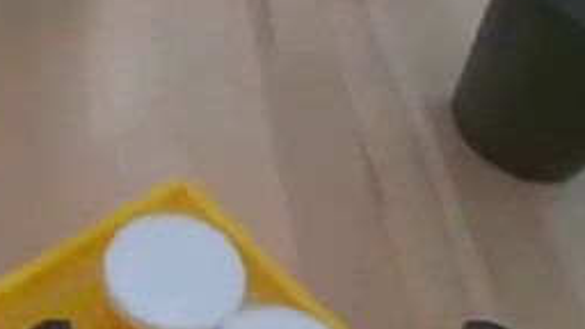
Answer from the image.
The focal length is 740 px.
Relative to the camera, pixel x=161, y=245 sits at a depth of 23.7 cm.
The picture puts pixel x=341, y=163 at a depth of 39.2 cm.
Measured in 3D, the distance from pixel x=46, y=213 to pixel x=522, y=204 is 25.0 cm.
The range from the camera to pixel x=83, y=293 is 24.8 cm.
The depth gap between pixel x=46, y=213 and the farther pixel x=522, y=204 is 10.4 cm.
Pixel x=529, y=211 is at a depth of 41.3 cm.
